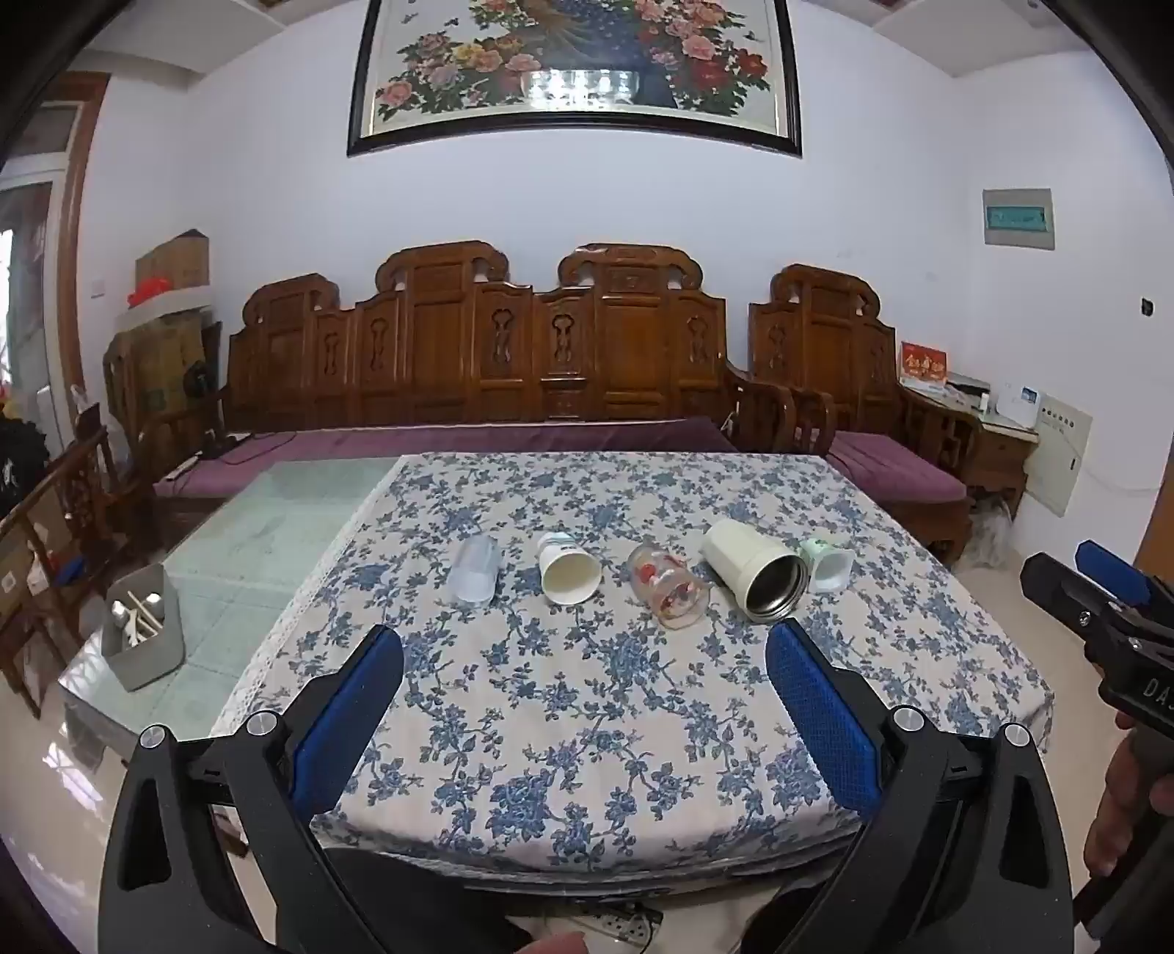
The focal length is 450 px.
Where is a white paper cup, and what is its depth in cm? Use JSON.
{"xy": [567, 569], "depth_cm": 52.2}
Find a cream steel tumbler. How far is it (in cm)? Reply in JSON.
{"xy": [756, 571], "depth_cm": 46.4}
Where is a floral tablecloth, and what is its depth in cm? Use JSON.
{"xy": [588, 734], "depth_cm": 36.5}
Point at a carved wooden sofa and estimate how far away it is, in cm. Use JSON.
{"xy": [478, 353], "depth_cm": 155.9}
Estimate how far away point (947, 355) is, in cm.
153.1
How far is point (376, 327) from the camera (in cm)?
152.3
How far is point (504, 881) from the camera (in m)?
0.280
